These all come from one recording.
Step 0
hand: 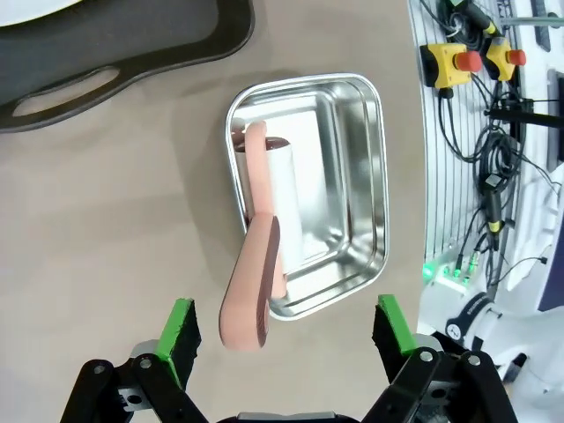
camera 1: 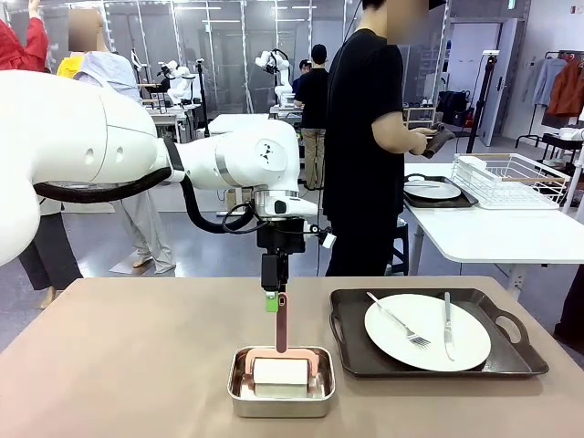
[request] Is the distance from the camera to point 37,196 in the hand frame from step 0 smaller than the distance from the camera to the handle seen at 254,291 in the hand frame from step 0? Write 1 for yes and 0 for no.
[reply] 0
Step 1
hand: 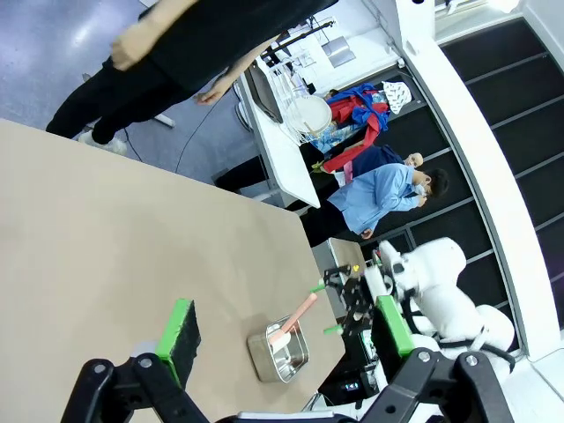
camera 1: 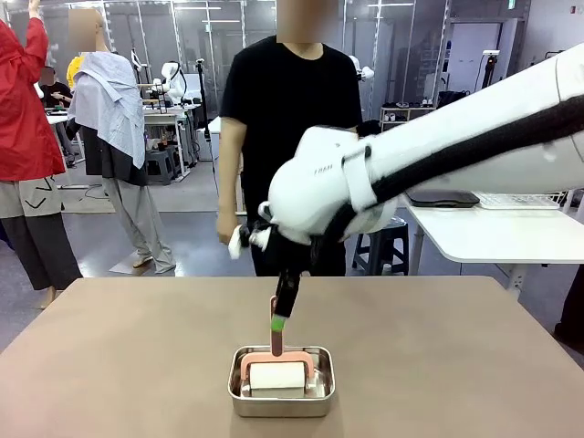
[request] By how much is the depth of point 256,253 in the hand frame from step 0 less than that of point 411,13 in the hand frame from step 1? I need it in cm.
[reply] 232.8
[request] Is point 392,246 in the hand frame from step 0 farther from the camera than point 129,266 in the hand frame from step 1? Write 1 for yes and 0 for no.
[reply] 0
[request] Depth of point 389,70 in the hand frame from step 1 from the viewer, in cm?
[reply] 312.4
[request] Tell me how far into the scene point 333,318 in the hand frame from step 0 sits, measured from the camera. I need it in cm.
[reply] 36.0
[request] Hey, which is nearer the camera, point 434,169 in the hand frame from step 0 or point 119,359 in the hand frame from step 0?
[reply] point 119,359 in the hand frame from step 0
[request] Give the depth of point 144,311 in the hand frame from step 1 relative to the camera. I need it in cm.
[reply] 42.6
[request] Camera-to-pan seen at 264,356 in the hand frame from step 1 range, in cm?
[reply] 59.1
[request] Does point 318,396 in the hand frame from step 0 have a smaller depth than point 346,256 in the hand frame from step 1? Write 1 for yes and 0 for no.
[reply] 1
